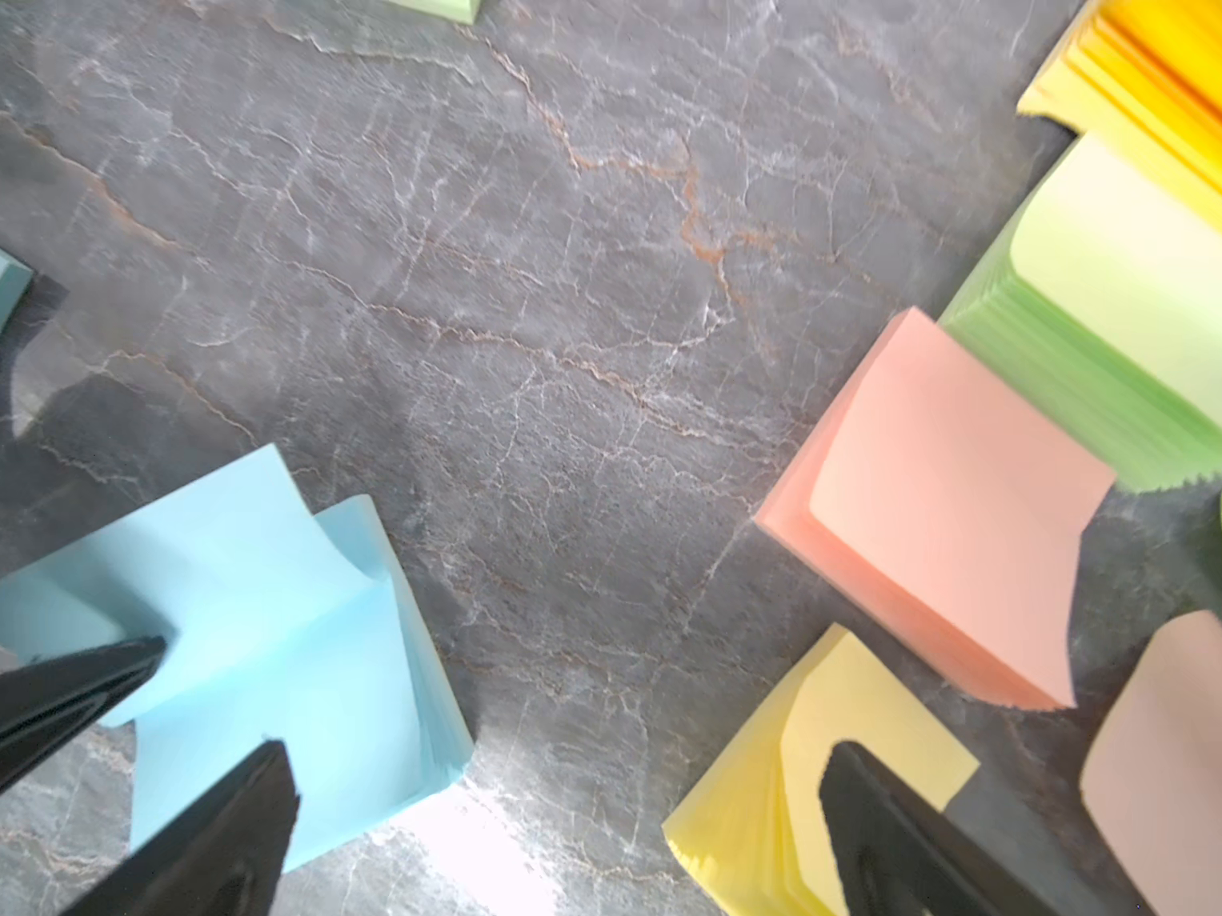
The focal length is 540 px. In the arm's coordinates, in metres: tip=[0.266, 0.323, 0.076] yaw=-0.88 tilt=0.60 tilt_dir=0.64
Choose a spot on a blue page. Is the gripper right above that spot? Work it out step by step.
Blue page: pixel (214, 571)
Spot straight below the gripper: (551, 682)
Offset right in the image ≈ -0.086 m
Offset up in the image ≈ 0.031 m
Image right, in the arm's axes = (cos(yaw), sin(yaw)) = (cos(-0.88), sin(-0.88)) = (0.637, -0.771)
Image up, in the arm's axes = (-sin(yaw), cos(yaw)) = (0.771, 0.637)
Move = offset right × image right + offset up × image up = -0.086 × (0.637, -0.771) + 0.031 × (0.771, 0.637) = (-0.031, 0.086) m
Goal = tip + move = (0.266, 0.323) + (-0.031, 0.086) = (0.235, 0.409) m
Length of the move = √((-0.031)² + 0.086²) = 0.091 m
Lined up (within 0.02 m)? 0.091 ≥ 0.02, so no
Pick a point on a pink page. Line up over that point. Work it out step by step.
Pink page: pixel (1195, 774)
Spot straight below the gripper: (551, 682)
Offset right in the image ≈ 0.194 m
Offset up in the image ≈ -0.026 m
Image right, in the arm's axes = (cos(yaw), sin(yaw)) = (cos(-0.88), sin(-0.88)) = (0.637, -0.771)
Image up, in the arm's axes = (-sin(yaw), cos(yaw)) = (0.771, 0.637)
Move = offset right × image right + offset up × image up = 0.194 × (0.637, -0.771) + (-0.026) × (0.771, 0.637) = (0.104, -0.166) m
Goal = tip + move = (0.266, 0.323) + (0.104, -0.166) = (0.370, 0.157) m
Length of the move = √(0.104² + (-0.166)²) = 0.196 m
Lined up before the move (within 0.02 m)? 0.196 ≥ 0.02, so no
